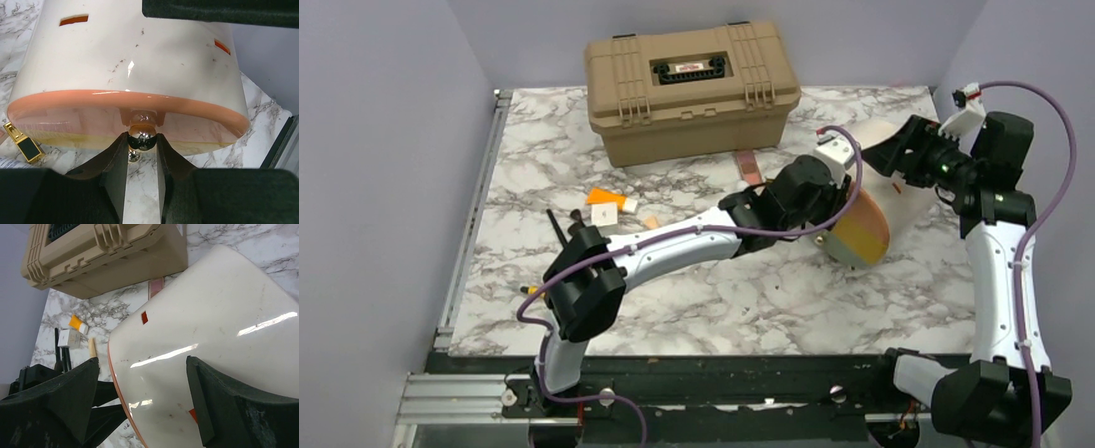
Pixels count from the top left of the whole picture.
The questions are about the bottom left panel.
measured depth of the tan-handled brush seen at [92, 347] (metres) = 0.583
measured depth of the point at [104, 409] (metres) = 0.198
measured depth of the point at [136, 248] (metres) = 0.346
